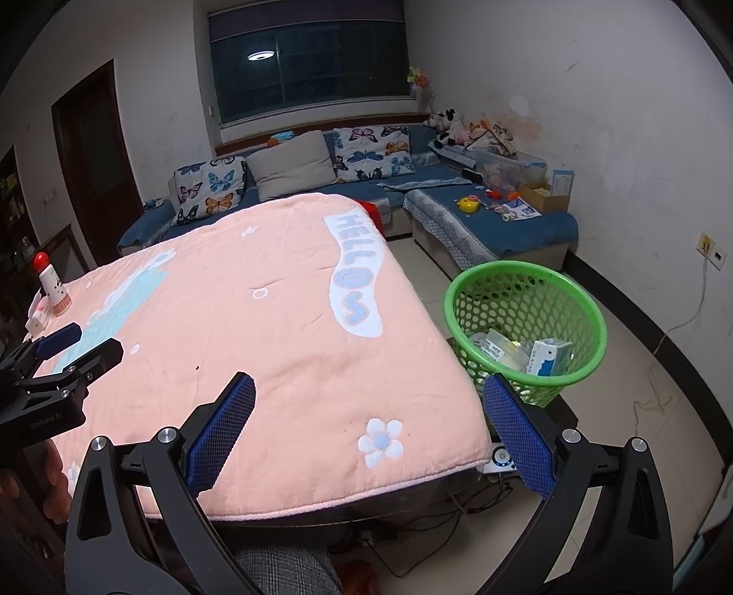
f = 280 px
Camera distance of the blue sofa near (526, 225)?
It's 1.188 metres away.
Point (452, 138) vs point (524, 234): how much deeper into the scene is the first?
0.788 metres.
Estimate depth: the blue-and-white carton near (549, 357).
I'd say 0.342 metres.
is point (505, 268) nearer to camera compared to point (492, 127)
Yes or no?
Yes
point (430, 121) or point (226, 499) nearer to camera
I'd say point (226, 499).
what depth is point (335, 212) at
The depth is 0.630 metres.
